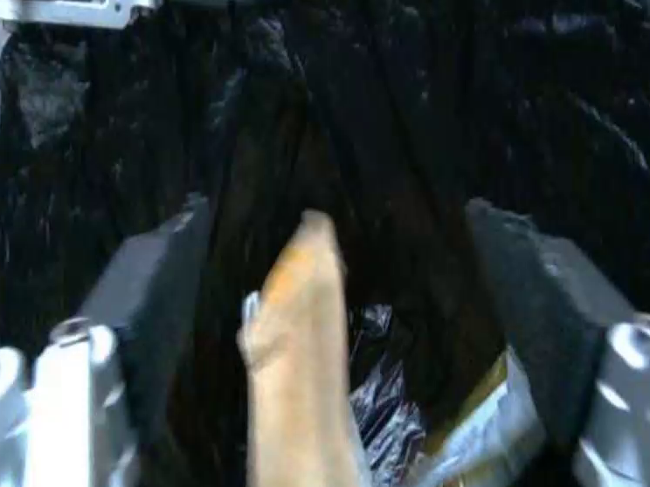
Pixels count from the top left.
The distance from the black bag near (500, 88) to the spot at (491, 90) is 0.5 cm.
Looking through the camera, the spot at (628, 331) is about 8.8 cm away.
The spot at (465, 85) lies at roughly 22.3 cm from the camera.
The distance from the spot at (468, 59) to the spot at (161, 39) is 15.4 cm.
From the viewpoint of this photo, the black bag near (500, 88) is 20.7 cm away.
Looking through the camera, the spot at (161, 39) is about 20.6 cm away.
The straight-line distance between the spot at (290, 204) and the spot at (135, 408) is 19.4 cm.
